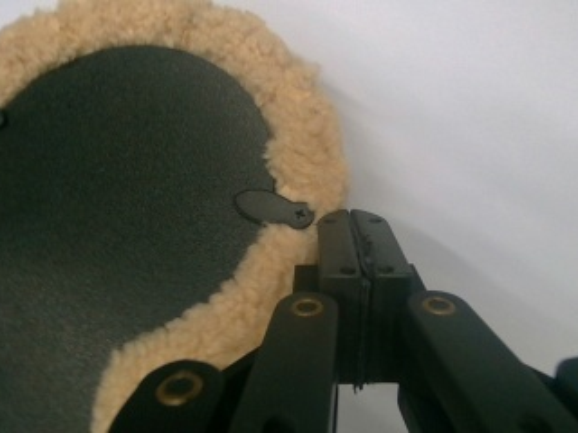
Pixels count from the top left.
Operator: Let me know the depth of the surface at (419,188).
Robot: Approx. 0.129 meters.
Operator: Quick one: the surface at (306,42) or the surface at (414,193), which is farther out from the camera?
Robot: The surface at (306,42).
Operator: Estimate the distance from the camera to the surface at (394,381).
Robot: Approx. 0.078 meters.
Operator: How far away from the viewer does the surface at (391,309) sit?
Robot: Approx. 0.077 meters.
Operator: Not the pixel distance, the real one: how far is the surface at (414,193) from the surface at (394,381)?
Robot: Approx. 0.069 meters.
